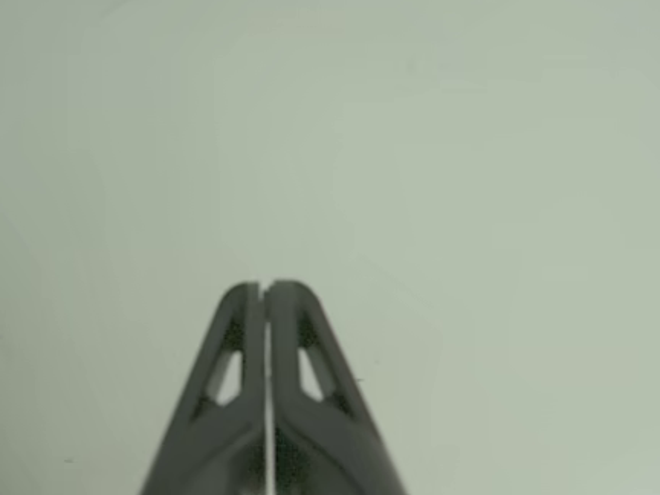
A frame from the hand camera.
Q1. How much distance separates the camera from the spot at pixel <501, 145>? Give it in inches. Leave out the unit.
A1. 26.7

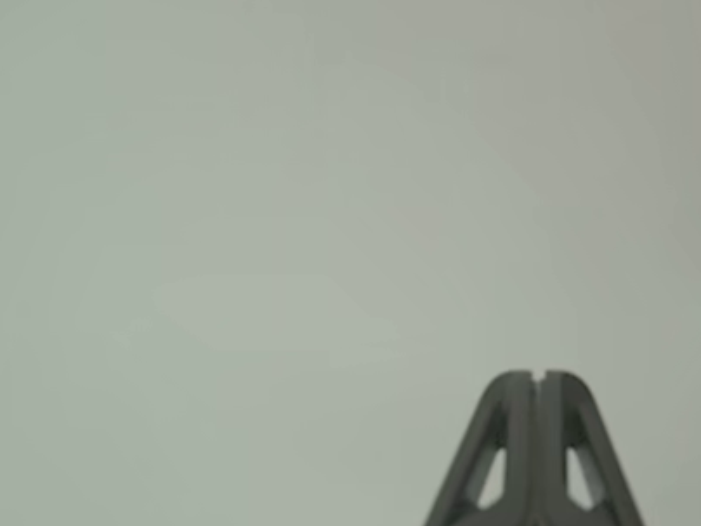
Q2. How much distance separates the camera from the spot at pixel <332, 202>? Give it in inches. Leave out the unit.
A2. 26.4

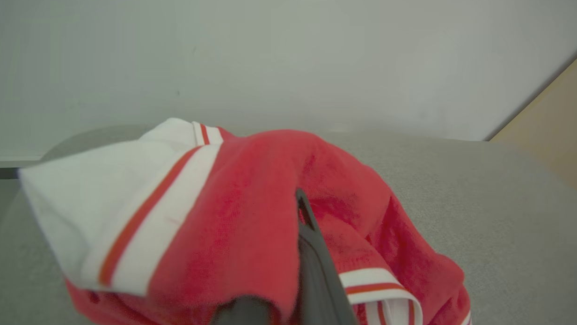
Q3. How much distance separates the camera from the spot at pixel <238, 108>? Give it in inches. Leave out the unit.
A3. 20.2

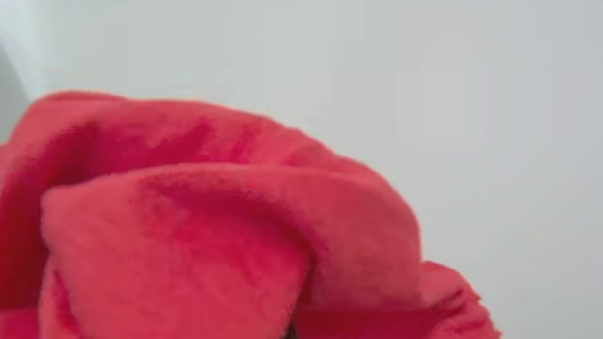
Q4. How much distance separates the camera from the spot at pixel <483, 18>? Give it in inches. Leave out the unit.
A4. 23.2

